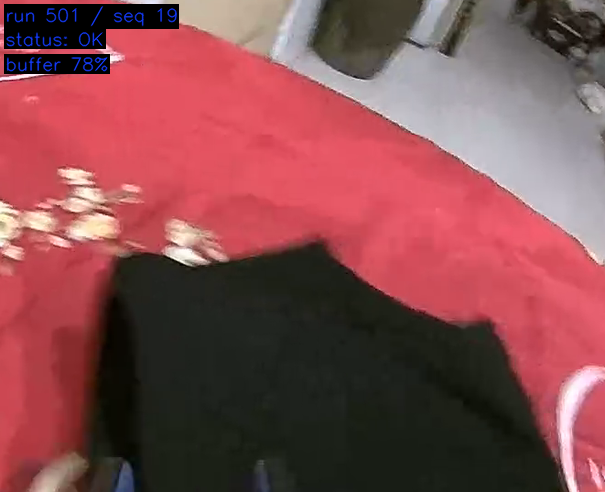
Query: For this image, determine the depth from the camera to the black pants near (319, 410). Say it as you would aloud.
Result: nineteen centimetres
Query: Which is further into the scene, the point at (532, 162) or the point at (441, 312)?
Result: the point at (532, 162)
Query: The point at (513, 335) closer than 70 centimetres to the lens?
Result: yes
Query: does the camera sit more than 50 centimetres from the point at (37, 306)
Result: no
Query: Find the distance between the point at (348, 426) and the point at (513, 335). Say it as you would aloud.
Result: sixteen centimetres
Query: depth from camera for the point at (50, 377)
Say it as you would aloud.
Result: nineteen centimetres
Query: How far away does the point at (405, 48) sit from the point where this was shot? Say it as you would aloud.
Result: two hundred forty-six centimetres
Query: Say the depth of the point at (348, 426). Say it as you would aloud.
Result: nineteen centimetres
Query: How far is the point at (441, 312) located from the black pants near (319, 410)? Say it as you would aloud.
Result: thirteen centimetres
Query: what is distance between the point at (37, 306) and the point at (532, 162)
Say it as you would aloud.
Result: two hundred nineteen centimetres
